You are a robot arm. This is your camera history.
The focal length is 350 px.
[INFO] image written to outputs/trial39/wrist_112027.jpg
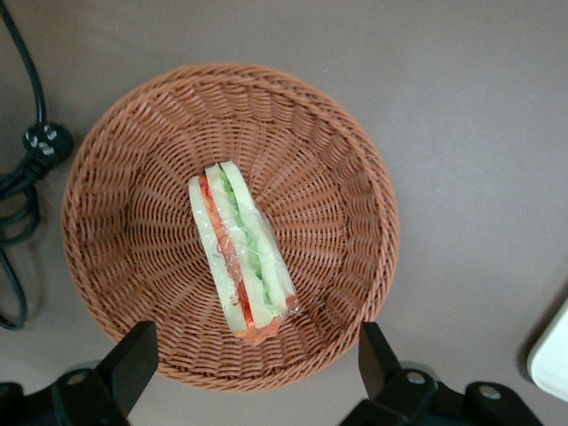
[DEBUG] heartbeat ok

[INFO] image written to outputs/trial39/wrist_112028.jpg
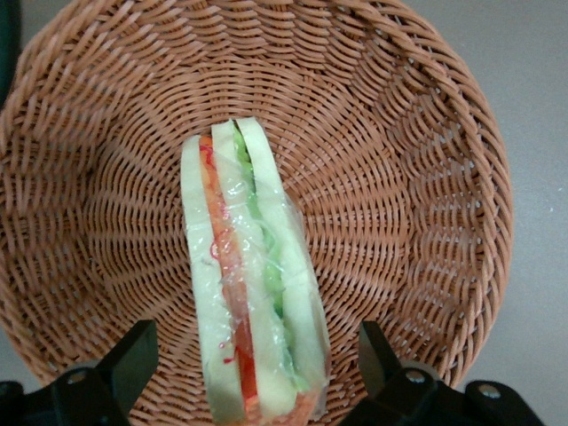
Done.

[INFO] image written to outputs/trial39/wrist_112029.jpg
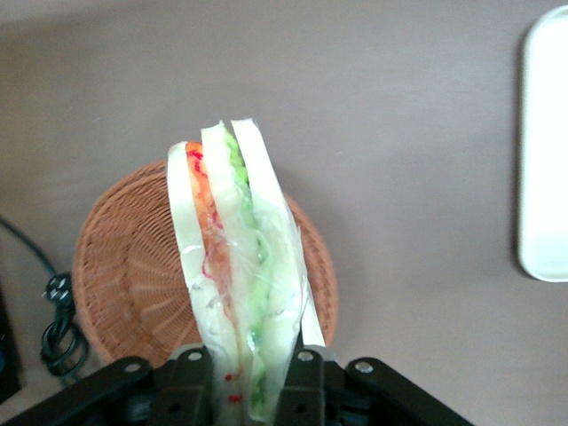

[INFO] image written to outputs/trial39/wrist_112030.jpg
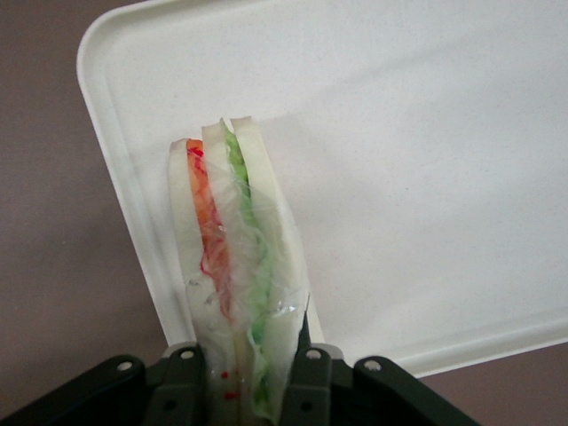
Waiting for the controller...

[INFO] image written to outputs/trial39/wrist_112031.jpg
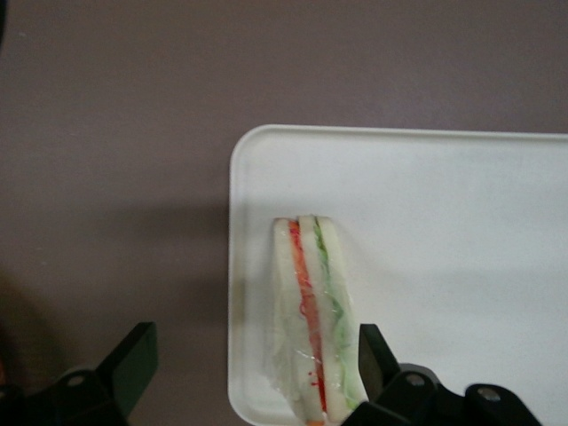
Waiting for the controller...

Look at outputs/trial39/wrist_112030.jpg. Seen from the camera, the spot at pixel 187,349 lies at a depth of 12.0 centimetres.
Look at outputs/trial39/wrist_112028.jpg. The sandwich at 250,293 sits 13.3 centimetres from the camera.
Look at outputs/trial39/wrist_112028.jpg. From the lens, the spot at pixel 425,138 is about 19.1 centimetres away.
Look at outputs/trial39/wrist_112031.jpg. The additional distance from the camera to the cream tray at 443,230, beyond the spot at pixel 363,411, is 20.1 centimetres.
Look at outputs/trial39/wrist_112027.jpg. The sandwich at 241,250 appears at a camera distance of 25.4 centimetres.
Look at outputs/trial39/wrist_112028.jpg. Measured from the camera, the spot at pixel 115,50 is 19.1 centimetres away.
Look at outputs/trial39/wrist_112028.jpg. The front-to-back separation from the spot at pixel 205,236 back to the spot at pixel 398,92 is 3.8 centimetres.
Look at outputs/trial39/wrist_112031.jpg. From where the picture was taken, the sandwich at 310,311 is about 23.6 centimetres away.
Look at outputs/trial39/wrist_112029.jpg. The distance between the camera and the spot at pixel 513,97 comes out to 34.1 centimetres.
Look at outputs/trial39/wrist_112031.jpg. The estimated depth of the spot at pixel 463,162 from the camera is 27.7 centimetres.
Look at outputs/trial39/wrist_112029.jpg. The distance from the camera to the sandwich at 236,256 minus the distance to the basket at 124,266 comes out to -29.2 centimetres.
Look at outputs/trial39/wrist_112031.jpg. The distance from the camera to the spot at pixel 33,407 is 9.9 centimetres.
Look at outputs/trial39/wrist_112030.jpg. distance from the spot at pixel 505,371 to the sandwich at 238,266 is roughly 24.0 centimetres
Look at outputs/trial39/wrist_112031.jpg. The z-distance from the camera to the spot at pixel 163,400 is 32.8 centimetres.
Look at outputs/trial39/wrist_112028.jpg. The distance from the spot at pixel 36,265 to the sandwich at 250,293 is 16.2 centimetres.
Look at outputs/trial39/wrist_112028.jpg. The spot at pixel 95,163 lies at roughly 22.8 centimetres from the camera.
